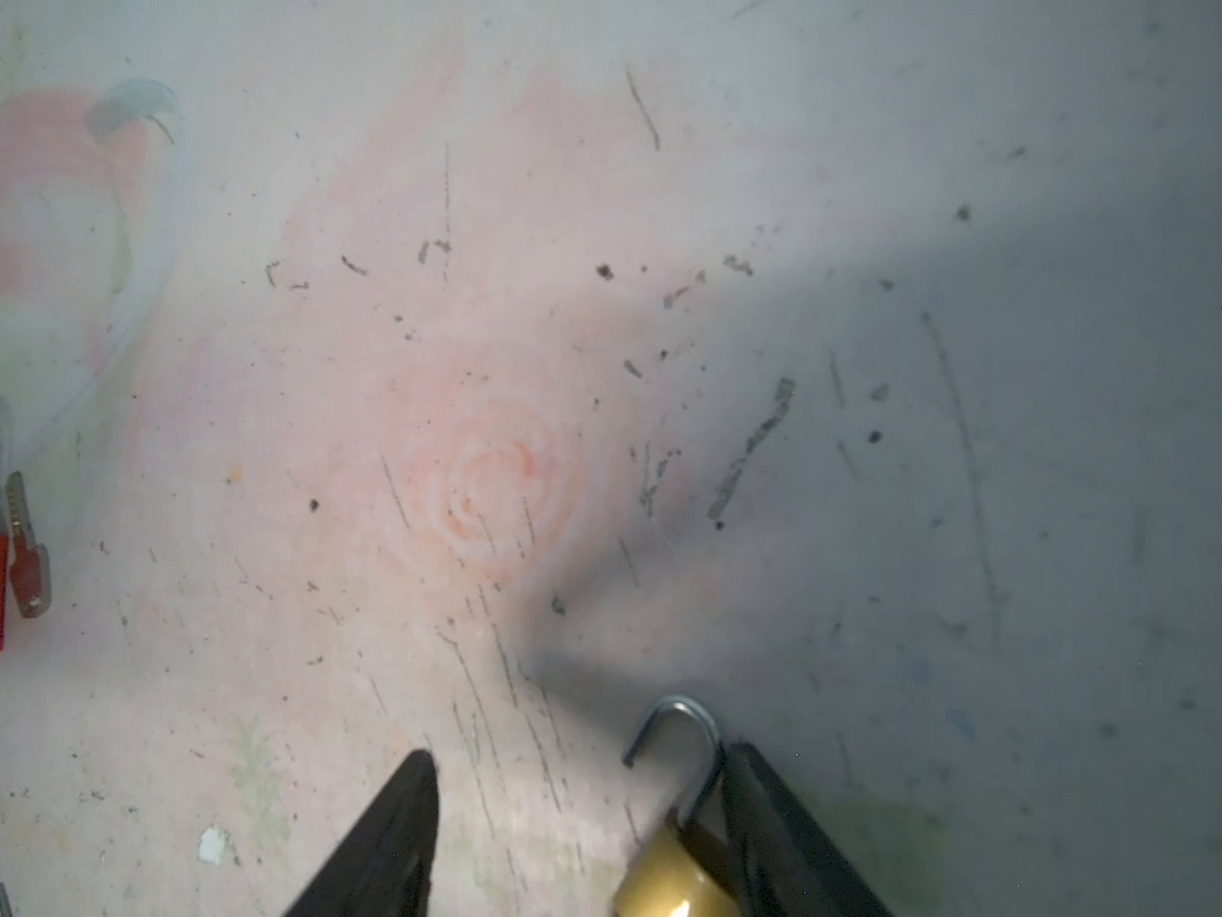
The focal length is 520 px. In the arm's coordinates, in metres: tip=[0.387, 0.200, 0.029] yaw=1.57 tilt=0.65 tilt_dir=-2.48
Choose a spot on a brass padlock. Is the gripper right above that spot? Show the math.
Brass padlock: pixel (667, 877)
Going straight down, the gripper lands at: (597, 740)
Gap right in the image ~ 0.016 m
Gap up in the image ~ -0.020 m
Image right, in the arm's axes = (cos(yaw), sin(yaw)) = (cos(1.57), sin(1.57)) = (0.001, 1.000)
Image up, in the arm's axes = (-sin(yaw), cos(yaw)) = (-1.000, 0.001)
Move = gap right * image right + gap up * image up = 0.016 * (0.001, 1.000) + (-0.020) * (-1.000, 0.001) = (0.020, 0.016) m
Goal = tip + move = (0.387, 0.200) + (0.020, 0.016) = (0.407, 0.216) m
Distance to move = sqrt(0.020**2 + 0.016**2) = 0.026 m
Lined up (within 0.02 m)? 0.026 >= 0.02, so no
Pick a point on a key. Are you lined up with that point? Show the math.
Key: pixel (26, 547)
Going straight down, the gripper lands at: (597, 740)
Gap right in the image ~ -0.227 m
Gap up in the image ~ 0.031 m
Image right, in the arm's axes = (cos(yaw), sin(yaw)) = (cos(1.57), sin(1.57)) = (0.001, 1.000)
Image up, in the arm's axes = (-sin(yaw), cos(yaw)) = (-1.000, 0.001)
Move = gap right * image right + gap up * image up = -0.227 * (0.001, 1.000) + 0.031 * (-1.000, 0.001) = (-0.031, -0.227) m
Goal = tip + move = (0.387, 0.200) + (-0.031, -0.227) = (0.356, -0.027) m
Distance to move = sqrt((-0.031)**2 + (-0.227)**2) = 0.229 m
Lined up (within 0.02 m)? 0.229 >= 0.02, so no
